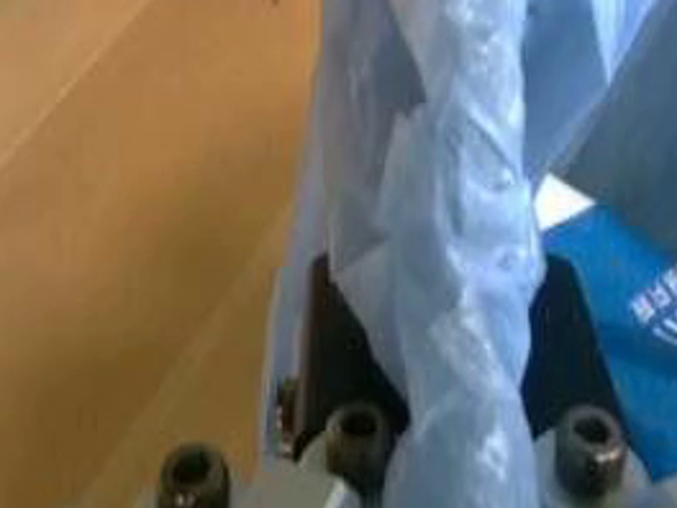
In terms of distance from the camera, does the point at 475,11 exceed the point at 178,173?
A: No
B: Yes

A

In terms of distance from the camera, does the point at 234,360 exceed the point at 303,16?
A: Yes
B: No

B

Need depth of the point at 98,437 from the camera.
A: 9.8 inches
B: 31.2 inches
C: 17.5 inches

C

